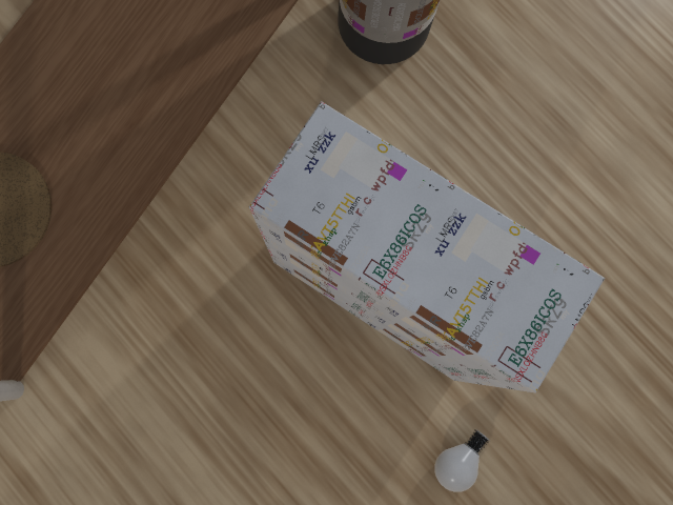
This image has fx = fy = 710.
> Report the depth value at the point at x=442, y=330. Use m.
It's about 0.34 metres away.
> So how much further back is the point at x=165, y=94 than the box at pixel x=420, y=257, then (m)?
Close to 0.22 metres.
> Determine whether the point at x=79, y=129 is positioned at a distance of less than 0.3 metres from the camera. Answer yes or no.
No.
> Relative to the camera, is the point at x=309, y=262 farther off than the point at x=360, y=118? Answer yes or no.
No.
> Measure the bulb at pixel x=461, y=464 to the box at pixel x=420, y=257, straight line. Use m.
I'd say 0.22 metres.
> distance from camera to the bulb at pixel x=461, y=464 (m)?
I'd estimate 0.51 metres.
